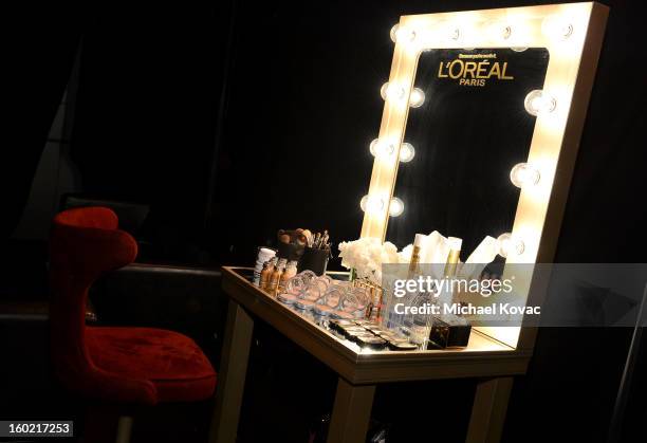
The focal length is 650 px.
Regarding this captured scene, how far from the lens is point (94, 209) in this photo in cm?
191

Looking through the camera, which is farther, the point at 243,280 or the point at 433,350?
the point at 243,280

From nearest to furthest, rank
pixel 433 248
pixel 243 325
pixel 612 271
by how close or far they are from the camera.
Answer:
pixel 612 271 < pixel 433 248 < pixel 243 325

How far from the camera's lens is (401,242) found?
239cm

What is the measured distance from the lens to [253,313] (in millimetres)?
2369

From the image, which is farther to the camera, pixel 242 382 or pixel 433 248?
pixel 242 382

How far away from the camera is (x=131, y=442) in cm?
245

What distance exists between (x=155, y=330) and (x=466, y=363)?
1018mm

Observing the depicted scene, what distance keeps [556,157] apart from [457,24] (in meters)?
0.64

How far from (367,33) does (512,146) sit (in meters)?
1.14

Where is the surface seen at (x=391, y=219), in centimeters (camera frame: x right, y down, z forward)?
(26, -1, 245)

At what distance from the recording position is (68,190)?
5438 mm

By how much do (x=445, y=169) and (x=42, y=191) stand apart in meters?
4.16

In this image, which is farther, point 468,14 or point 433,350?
point 468,14

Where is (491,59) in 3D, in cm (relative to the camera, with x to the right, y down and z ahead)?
(53, -51, 205)

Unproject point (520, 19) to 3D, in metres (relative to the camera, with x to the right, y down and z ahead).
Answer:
(0.59, -0.61, 1.95)

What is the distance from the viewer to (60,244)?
5.30ft

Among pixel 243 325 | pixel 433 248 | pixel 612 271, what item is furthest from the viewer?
pixel 243 325

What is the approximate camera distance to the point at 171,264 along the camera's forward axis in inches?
108

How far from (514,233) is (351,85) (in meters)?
1.31

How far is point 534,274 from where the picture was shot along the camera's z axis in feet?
5.98

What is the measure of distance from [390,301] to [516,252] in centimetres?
39

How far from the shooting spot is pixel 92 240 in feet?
5.27
